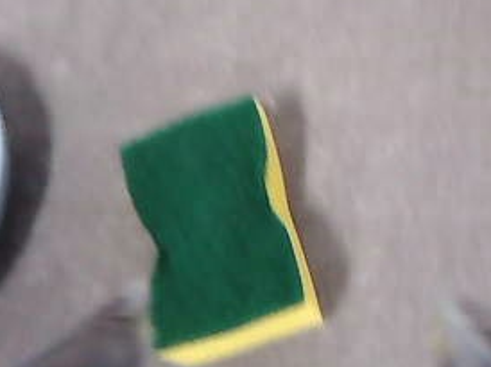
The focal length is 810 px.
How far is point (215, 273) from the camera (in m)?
0.323
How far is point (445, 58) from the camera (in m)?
0.359
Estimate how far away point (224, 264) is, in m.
0.323
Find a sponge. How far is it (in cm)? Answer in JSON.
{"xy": [233, 290], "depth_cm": 31.6}
